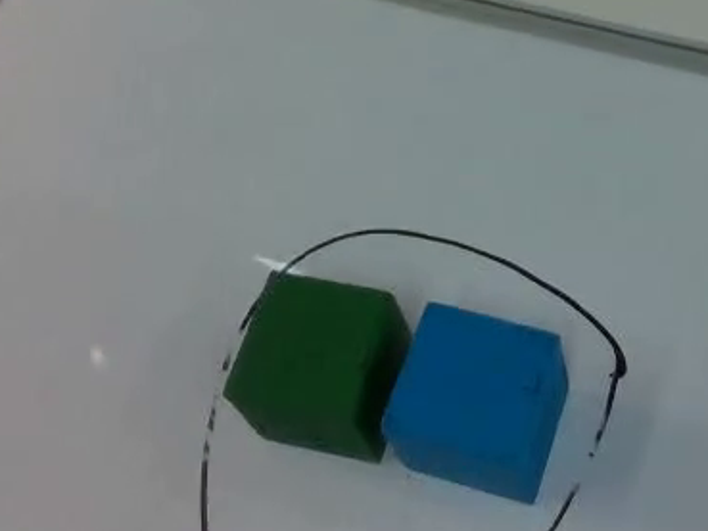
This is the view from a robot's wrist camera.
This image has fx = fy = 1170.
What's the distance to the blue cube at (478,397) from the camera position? Around 39.3 centimetres.
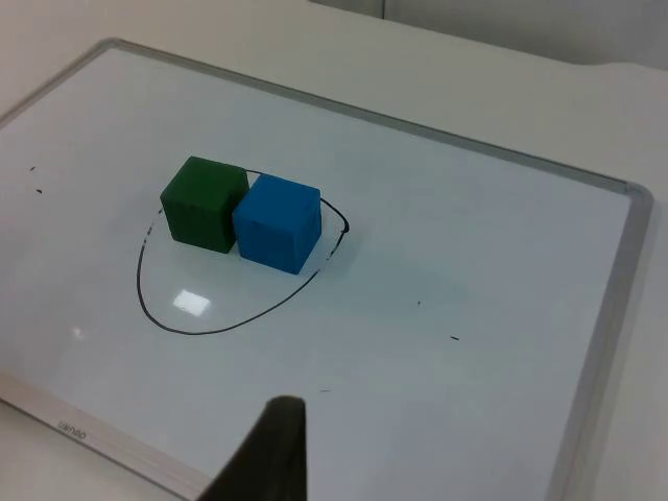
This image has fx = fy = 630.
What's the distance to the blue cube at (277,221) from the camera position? Around 45.4 centimetres.
